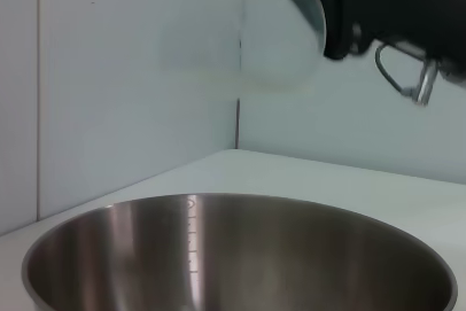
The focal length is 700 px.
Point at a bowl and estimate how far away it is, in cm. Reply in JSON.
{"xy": [237, 288], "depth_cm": 47.1}
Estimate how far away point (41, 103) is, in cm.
65.4
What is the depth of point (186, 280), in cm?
46.4
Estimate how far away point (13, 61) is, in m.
0.62
